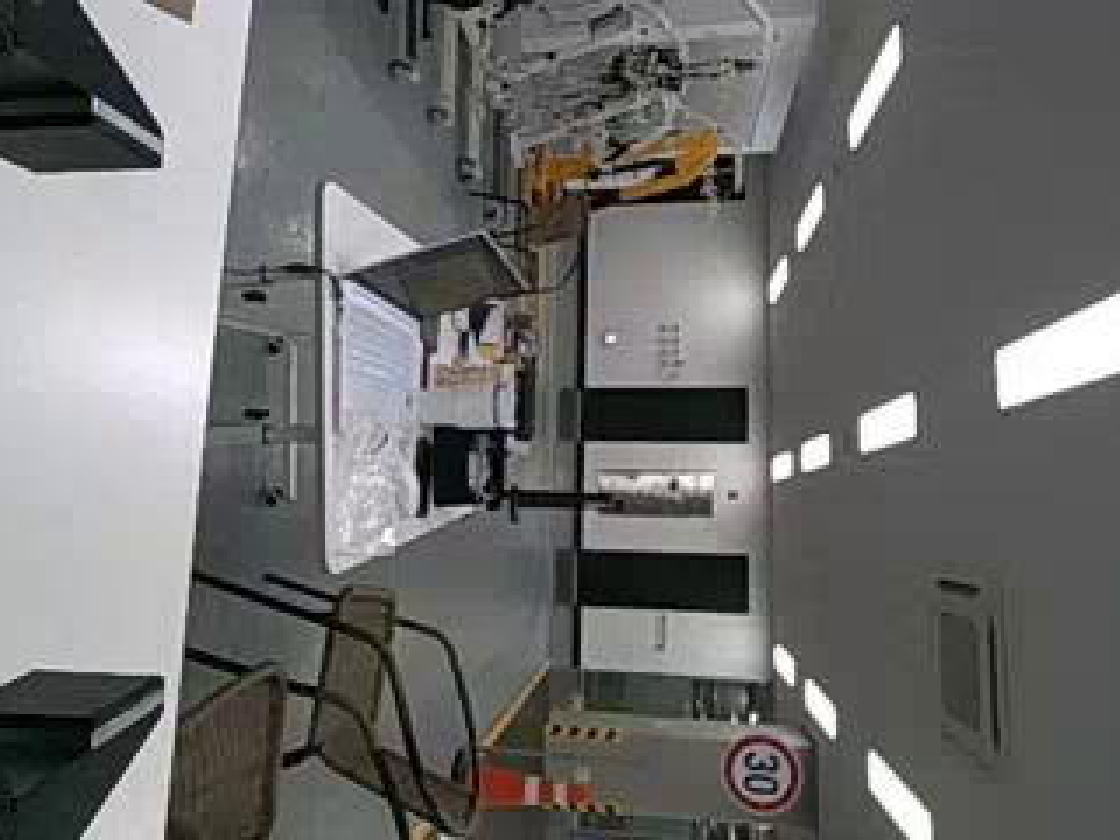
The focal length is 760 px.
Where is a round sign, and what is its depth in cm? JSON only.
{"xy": [761, 764], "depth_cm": 435.5}
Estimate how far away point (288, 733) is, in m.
2.503
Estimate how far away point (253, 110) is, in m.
2.362
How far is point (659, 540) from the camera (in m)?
10.146
